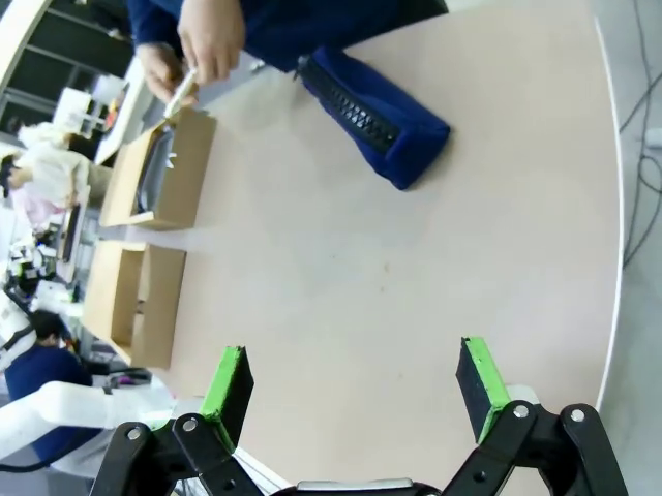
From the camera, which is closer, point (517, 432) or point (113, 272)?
point (517, 432)

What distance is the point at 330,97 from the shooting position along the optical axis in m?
0.360

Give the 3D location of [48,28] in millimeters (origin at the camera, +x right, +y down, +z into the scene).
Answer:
(-5046, -4064, 4431)

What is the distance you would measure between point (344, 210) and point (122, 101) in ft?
6.274

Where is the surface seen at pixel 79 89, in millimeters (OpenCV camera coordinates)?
(-4449, -2947, 5162)

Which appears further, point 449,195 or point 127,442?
point 449,195

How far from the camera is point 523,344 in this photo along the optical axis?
273 millimetres

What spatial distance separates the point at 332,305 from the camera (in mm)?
428

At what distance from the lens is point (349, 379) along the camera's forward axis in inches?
15.38

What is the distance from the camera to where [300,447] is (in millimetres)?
418

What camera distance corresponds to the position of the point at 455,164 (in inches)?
13.73

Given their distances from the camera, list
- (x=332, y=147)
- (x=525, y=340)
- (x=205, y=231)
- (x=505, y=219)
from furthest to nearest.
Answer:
(x=205, y=231) → (x=332, y=147) → (x=505, y=219) → (x=525, y=340)

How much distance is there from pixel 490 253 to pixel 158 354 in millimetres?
629

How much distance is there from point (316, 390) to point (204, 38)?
42.6cm

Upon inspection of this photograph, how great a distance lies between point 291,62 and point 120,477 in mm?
633

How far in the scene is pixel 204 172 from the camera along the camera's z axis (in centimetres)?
72.9

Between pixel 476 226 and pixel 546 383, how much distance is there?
0.150 m

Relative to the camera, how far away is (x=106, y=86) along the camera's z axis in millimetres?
4091

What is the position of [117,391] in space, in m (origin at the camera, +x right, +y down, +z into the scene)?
(-0.573, 0.363, 0.858)

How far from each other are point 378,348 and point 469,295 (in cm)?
11.1

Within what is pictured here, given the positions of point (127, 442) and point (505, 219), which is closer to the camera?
point (127, 442)

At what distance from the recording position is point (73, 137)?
3.446m

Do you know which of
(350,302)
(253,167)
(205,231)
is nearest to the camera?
(350,302)
